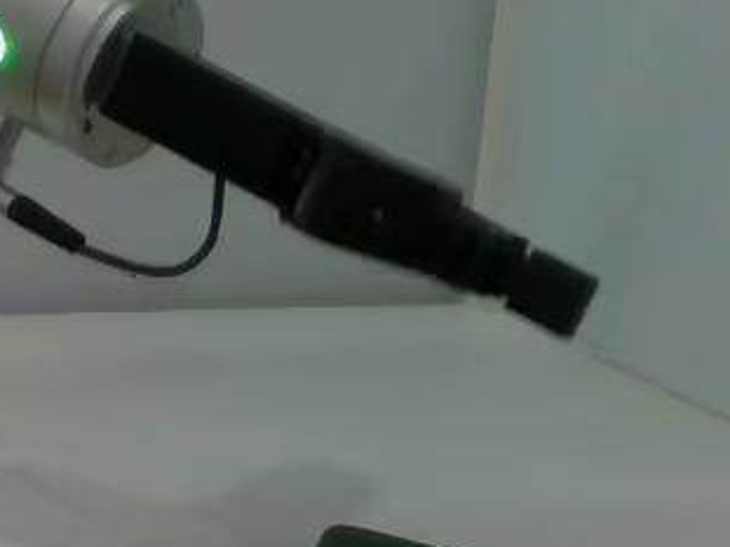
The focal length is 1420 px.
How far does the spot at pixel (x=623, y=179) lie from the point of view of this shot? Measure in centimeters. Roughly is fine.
82 centimeters

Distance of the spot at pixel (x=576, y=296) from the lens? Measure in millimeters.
387 millimeters

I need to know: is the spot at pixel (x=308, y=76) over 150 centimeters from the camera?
Nope

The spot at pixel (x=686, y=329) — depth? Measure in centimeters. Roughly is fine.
78 centimeters

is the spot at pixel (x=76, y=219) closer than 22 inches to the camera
Nope

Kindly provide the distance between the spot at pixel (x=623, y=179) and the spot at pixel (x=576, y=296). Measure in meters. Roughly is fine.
0.45 meters

